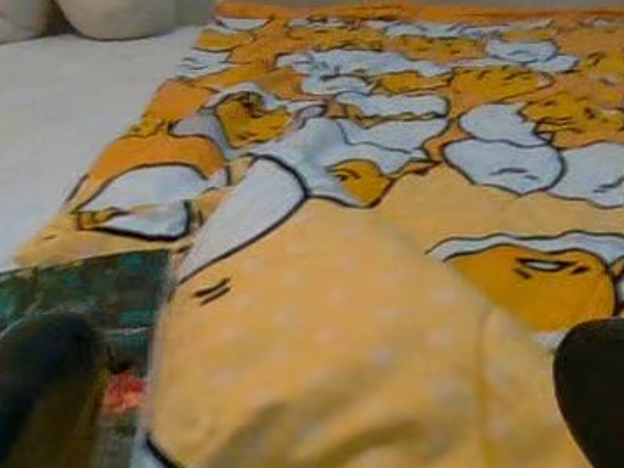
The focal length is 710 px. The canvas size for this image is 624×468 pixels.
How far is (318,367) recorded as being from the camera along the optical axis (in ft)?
0.982

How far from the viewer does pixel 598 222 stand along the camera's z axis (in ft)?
1.727

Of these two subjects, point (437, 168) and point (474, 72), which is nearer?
point (437, 168)

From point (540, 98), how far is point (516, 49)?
26.5cm

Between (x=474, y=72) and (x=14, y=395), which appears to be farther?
(x=474, y=72)

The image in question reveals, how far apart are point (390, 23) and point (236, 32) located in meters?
0.264

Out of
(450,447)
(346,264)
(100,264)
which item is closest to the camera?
(450,447)

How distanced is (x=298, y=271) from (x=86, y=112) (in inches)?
23.35

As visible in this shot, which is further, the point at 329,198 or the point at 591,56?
the point at 591,56

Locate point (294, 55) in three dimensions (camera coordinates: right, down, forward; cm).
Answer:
(-2.7, -25.8, 105.3)

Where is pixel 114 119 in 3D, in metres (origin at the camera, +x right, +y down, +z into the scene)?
(-0.233, -0.134, 0.839)

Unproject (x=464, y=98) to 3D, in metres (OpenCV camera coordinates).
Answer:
(0.175, -0.155, 0.840)

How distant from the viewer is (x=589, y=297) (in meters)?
0.431

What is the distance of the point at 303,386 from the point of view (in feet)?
0.967

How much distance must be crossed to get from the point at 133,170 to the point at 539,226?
0.349 meters

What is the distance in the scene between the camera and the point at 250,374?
31.0cm

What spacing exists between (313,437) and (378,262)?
101 millimetres

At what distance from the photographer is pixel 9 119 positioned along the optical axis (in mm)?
850

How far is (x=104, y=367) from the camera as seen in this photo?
0.330 feet

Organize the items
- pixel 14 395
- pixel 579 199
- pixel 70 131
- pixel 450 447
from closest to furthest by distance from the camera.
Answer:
1. pixel 14 395
2. pixel 450 447
3. pixel 579 199
4. pixel 70 131

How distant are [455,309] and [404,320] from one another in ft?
0.076

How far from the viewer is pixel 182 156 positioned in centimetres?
66.6

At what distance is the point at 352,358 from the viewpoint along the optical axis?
0.299m
